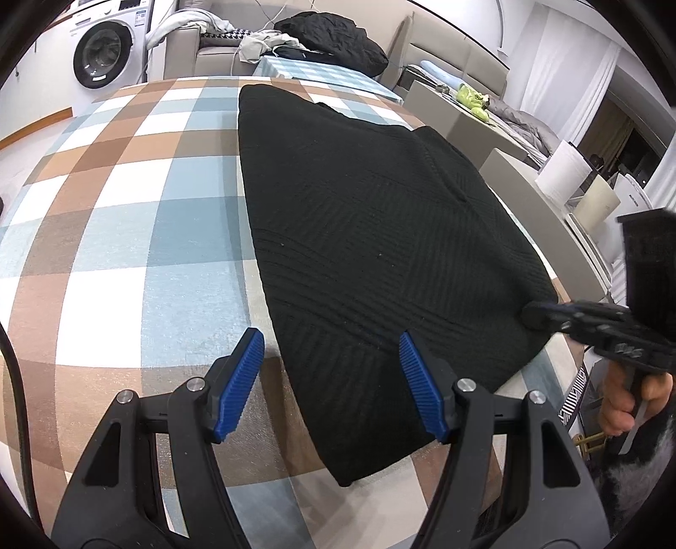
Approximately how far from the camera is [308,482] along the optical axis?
0.107 meters

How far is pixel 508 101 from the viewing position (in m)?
2.931

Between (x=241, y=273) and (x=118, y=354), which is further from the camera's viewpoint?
(x=241, y=273)

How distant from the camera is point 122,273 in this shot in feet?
0.477

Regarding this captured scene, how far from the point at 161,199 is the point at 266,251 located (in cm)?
12.2

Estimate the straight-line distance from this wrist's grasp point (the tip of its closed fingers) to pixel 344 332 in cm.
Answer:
3.0

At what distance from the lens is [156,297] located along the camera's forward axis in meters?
0.146

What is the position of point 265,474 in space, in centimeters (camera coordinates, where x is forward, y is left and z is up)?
(10.4, 3.6, -11.4)

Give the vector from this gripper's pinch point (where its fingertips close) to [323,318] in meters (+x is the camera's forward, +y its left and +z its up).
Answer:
(0.030, 0.005, 0.002)

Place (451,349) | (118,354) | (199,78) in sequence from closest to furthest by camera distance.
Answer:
(118,354) → (451,349) → (199,78)

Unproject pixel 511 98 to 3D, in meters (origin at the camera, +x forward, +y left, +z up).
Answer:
(2.857, -2.995, 2.781)

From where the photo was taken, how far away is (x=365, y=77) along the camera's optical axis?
1.356 metres

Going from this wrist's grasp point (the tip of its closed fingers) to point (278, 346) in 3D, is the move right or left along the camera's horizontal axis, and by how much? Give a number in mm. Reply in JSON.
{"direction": "left", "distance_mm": 33}

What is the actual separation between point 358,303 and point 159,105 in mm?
454

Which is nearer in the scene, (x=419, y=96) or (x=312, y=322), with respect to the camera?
(x=312, y=322)

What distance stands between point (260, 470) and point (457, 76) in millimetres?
4277

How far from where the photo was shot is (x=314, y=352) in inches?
5.77

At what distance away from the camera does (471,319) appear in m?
0.190

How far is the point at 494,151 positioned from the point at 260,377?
0.668 meters

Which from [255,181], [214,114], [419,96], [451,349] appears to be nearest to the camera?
[451,349]

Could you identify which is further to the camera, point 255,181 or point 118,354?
point 255,181

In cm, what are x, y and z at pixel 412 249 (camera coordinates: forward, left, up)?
(21.8, -7.0, 1.4)

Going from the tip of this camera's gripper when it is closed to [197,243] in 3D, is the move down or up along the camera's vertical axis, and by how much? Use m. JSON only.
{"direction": "up", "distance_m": 0.052}

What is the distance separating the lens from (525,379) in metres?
0.181

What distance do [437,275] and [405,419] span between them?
12.4 cm

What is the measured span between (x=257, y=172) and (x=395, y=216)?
0.447 feet

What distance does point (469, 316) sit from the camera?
192 millimetres
